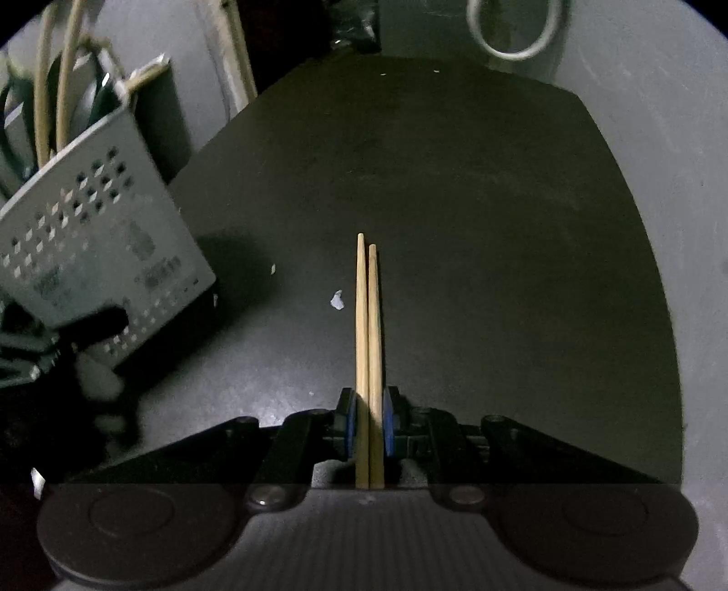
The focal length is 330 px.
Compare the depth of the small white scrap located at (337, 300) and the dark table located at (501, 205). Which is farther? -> dark table
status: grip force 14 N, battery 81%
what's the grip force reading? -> The grip force is 14 N.
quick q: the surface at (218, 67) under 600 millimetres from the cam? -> no
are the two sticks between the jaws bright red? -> No, they're pale tan.
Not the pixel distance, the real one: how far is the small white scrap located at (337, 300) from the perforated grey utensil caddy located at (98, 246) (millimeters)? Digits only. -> 147
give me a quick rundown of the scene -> Two thin sticks lie side by side between the gripper jaws, over a dark tabletop with a few pale scraps on it. A perforated container with items poking out of it is on the left. Grey surfaces show beyond the table edges.
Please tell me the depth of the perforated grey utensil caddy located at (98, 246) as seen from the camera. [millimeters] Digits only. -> 133
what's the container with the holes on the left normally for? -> Holding utensils or tools.
